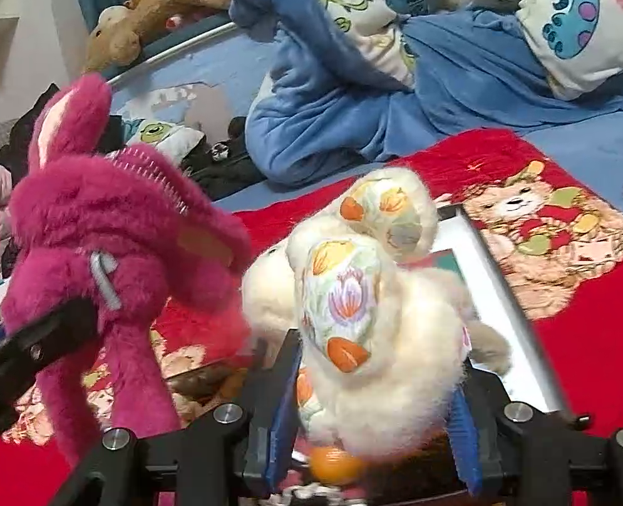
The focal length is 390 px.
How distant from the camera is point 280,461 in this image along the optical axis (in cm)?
7.2

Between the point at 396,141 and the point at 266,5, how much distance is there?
42.2 centimetres

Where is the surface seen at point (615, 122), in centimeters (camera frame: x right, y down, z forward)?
(57.4, -25.3, 53.8)

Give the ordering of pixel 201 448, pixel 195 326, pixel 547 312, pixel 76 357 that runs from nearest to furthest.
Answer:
pixel 201 448
pixel 76 357
pixel 547 312
pixel 195 326

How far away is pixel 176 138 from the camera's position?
1200mm

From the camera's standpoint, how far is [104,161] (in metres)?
0.15

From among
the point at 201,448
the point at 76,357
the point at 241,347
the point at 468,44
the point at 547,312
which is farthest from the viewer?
the point at 468,44

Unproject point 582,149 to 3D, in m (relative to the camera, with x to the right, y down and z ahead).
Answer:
(0.438, -0.169, 0.500)

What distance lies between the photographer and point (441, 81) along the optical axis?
73.2cm

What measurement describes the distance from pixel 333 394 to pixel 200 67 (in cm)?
134.3

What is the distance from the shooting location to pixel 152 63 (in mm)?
1161

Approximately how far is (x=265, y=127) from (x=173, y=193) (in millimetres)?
709

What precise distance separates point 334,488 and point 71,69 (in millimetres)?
1686

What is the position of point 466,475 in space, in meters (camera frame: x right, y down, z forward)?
(0.031, 0.047, 0.066)

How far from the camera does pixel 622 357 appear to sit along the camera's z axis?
19.3cm

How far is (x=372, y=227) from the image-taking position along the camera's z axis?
10.1 centimetres

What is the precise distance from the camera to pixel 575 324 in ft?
0.79

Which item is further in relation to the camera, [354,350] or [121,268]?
[121,268]

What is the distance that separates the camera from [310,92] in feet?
2.56

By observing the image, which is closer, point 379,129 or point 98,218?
point 98,218

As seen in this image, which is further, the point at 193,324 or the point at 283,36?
the point at 283,36

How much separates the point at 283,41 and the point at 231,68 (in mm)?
496
